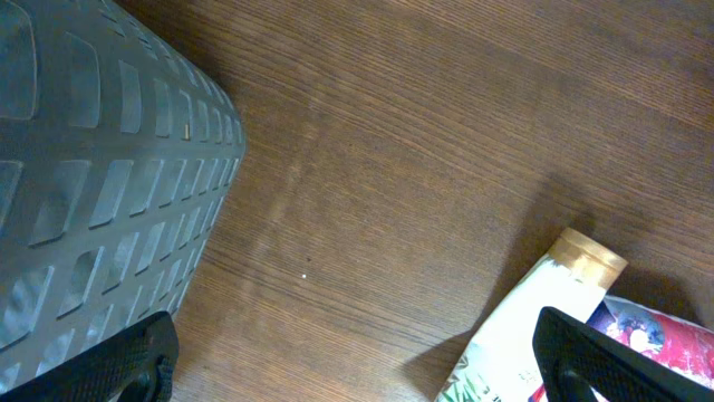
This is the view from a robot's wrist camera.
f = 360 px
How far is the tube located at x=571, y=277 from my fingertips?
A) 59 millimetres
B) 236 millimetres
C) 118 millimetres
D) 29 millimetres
B
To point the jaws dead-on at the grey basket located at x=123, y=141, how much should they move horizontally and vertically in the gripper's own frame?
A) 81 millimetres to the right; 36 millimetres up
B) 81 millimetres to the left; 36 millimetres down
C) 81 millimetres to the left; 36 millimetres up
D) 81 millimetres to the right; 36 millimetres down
C
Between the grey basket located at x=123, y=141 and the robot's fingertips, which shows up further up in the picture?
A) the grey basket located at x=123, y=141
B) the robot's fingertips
A
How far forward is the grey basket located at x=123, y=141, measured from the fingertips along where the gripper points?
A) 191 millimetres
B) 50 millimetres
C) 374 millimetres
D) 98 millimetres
B
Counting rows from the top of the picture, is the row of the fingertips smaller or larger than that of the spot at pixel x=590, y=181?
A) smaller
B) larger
B
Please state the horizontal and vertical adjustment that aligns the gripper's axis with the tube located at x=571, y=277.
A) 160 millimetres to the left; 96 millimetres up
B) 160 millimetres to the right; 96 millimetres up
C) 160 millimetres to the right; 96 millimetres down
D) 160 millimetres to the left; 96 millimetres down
C
